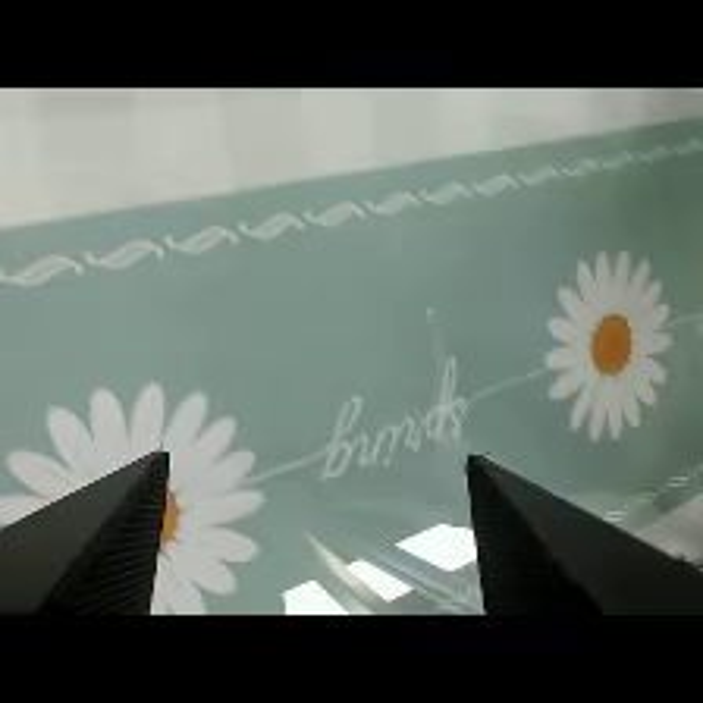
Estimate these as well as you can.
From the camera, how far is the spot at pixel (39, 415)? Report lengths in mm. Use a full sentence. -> The camera sees the spot at pixel (39, 415) at a depth of 302 mm.
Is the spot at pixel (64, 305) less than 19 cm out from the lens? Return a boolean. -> False
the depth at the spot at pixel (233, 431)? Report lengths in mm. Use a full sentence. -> The spot at pixel (233, 431) appears at a camera distance of 348 mm.
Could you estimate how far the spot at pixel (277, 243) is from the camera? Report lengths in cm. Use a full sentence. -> Along the camera's viewing axis, the spot at pixel (277, 243) is 34.9 cm out.
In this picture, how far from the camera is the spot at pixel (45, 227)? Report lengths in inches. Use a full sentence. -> Relative to the camera, the spot at pixel (45, 227) sits at a depth of 11.6 in.
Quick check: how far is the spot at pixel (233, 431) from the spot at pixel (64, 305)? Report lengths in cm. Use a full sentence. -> A string stretched from the spot at pixel (233, 431) to the spot at pixel (64, 305) would measure 9.5 cm.
